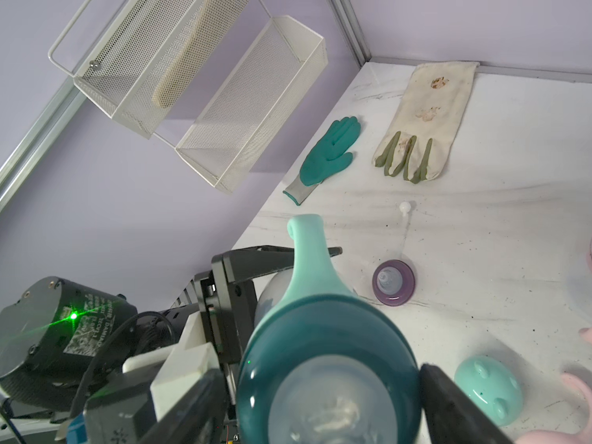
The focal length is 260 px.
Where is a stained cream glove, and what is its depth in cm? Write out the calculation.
Pixel: (417, 141)
Endpoints: (403, 177), (447, 62)
Apparent size = sqrt((447 - 403)**2 + (177 - 62)**2) = 123 px
True size ~ 24.7 cm
Distance from the camera = focal length * true size / apparent size = 260 * 24.7 / 123 = 52.2 cm
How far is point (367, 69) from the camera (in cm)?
67.8
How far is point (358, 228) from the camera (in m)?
0.504
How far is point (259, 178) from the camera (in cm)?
69.0
